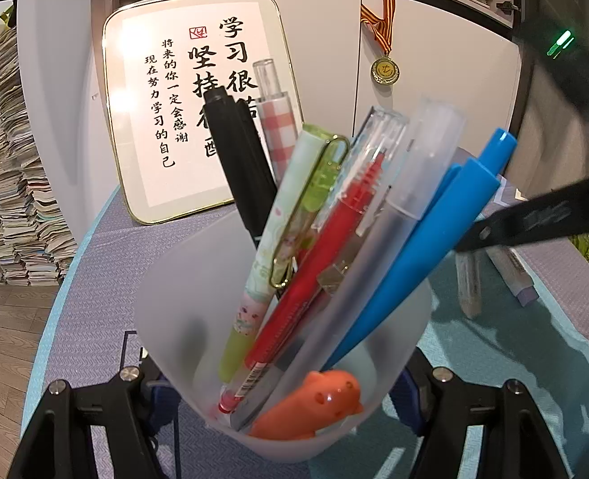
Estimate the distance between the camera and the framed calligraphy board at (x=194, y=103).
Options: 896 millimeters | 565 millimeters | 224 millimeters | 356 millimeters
224 millimeters
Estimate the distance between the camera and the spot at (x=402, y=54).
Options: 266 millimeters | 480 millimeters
480 millimeters
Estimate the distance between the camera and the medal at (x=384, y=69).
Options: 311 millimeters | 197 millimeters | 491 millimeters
491 millimeters
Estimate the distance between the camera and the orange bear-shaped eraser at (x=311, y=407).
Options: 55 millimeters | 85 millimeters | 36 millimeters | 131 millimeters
55 millimeters
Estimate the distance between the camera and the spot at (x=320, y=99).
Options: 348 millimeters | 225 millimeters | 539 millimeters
539 millimeters
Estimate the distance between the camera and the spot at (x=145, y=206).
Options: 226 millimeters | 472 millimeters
226 millimeters
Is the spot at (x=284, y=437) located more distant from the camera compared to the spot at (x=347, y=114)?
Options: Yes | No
No
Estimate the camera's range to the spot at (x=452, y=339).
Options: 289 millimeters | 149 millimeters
149 millimeters
